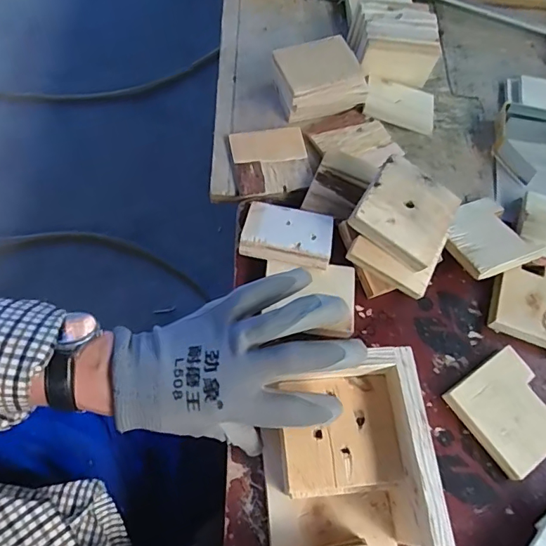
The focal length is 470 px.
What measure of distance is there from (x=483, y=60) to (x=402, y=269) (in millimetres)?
378

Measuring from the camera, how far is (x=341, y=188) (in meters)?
0.53

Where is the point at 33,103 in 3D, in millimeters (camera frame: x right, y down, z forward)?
(-644, -455, 1256)

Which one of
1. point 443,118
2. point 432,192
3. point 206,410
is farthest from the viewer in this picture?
point 443,118

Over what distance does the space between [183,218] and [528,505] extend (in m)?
1.04

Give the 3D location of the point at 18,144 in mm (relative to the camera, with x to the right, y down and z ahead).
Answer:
(-674, -341, 1237)

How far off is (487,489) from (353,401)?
6.27 inches

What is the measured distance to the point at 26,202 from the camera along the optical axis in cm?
120.4

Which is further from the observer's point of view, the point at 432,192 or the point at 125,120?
the point at 125,120

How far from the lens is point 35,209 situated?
3.943 ft

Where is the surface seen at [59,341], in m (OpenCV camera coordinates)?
(-0.147, 0.047, 0.322)

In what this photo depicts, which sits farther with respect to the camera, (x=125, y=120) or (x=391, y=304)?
(x=125, y=120)

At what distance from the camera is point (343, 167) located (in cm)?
53.4

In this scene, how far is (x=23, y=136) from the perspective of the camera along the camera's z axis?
1243 mm

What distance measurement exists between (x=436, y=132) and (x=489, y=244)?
0.18 m

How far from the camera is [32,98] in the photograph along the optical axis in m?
1.27

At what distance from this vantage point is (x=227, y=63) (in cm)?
61.6

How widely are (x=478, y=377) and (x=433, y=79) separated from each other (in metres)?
0.41

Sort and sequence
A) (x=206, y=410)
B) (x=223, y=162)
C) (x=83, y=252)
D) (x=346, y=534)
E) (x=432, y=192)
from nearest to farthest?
(x=206, y=410)
(x=346, y=534)
(x=432, y=192)
(x=223, y=162)
(x=83, y=252)

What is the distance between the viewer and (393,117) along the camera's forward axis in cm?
59.0

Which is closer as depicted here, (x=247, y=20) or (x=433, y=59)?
(x=433, y=59)

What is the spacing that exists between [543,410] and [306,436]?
9.28 inches

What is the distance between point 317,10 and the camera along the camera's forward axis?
67.5 centimetres
